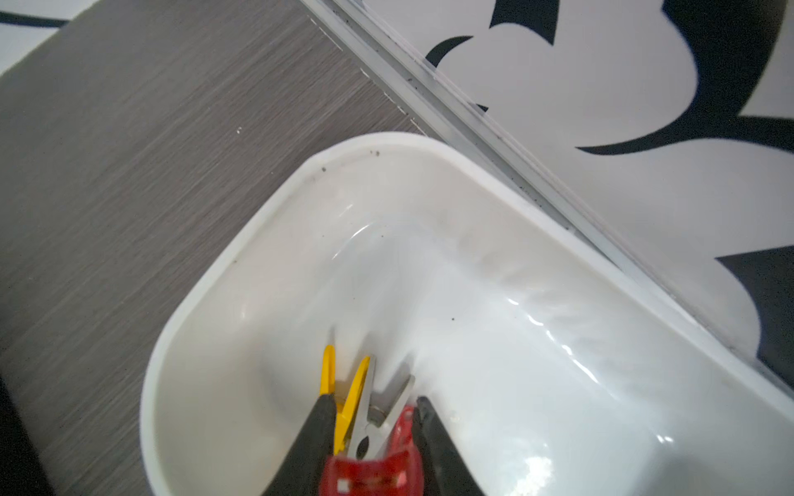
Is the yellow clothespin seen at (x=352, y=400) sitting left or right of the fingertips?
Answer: That's left.
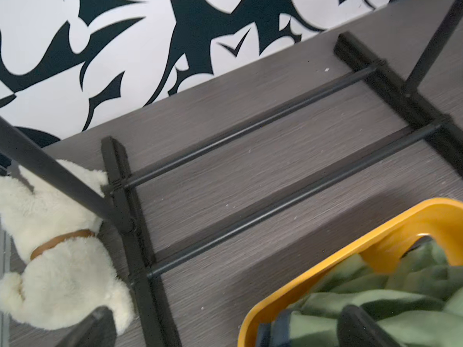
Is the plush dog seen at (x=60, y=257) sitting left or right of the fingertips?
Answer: That's left.
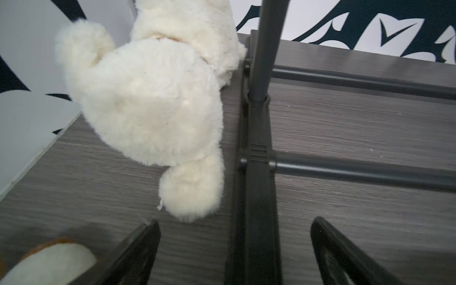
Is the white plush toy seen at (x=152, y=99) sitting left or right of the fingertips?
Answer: That's left.
